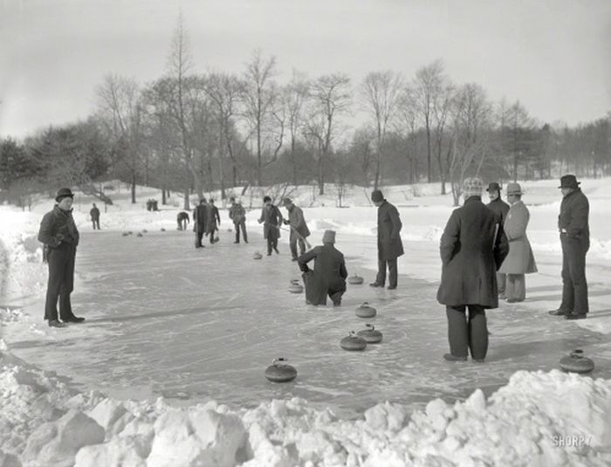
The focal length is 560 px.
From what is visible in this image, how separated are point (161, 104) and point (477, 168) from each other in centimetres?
2768

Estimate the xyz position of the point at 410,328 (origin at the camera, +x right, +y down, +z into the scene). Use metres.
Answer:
(1.21, 1.10, 6.48)

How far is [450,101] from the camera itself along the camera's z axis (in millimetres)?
20578

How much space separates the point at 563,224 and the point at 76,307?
6514 millimetres

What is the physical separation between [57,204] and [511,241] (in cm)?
592

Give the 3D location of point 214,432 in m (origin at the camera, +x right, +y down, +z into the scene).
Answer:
(-0.49, 1.07, 3.00)

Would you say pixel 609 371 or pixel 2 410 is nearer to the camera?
pixel 2 410

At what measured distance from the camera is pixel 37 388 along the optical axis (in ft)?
13.2

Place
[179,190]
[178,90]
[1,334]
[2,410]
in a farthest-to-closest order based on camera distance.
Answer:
1. [179,190]
2. [178,90]
3. [1,334]
4. [2,410]

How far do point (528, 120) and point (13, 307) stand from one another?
22866mm

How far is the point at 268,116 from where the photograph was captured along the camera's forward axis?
43.3 feet

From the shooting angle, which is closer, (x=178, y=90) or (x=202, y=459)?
(x=202, y=459)

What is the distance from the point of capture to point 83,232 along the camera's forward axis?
24.5 metres

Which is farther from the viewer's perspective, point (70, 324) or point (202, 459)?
point (70, 324)

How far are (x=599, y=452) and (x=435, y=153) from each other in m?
30.7

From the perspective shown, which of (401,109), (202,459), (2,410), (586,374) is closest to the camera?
(202,459)

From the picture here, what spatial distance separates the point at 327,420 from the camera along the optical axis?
3.36 metres

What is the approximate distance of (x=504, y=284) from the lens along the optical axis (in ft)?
27.6

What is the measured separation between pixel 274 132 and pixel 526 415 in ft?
39.6

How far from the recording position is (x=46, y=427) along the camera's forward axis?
10.6 ft

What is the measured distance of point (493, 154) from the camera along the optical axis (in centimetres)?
3309

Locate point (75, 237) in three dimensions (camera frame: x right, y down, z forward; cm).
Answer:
(-275, 5, 670)

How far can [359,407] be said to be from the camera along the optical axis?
3.93m
